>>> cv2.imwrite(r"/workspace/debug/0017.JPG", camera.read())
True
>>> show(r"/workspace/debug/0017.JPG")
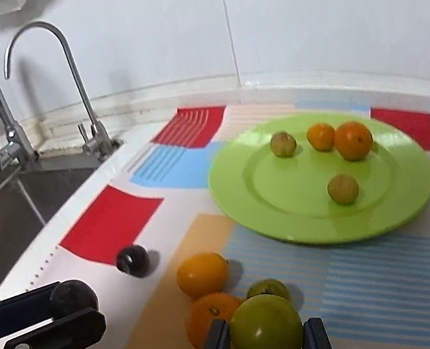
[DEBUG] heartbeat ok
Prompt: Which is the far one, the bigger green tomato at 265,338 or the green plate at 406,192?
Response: green plate

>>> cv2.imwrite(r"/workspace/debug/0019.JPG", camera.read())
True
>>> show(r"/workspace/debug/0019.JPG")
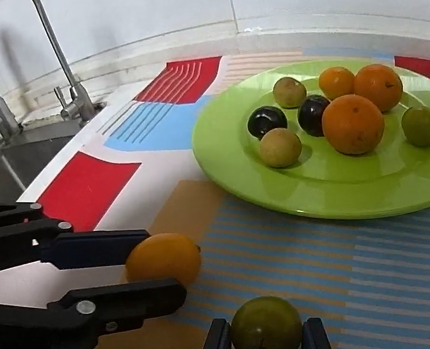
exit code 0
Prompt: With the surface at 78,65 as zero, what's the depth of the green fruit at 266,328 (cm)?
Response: -41.0

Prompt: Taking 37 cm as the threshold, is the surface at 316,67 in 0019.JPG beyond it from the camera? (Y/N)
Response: N

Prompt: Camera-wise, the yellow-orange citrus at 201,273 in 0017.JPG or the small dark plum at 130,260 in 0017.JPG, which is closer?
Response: yellow-orange citrus

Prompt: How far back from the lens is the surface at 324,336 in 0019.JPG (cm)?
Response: 8.8

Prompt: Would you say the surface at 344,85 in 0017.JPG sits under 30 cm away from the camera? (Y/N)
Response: N

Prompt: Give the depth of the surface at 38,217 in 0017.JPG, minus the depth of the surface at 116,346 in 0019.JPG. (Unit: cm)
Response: 28.9

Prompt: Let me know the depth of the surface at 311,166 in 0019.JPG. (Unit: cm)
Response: 20.0

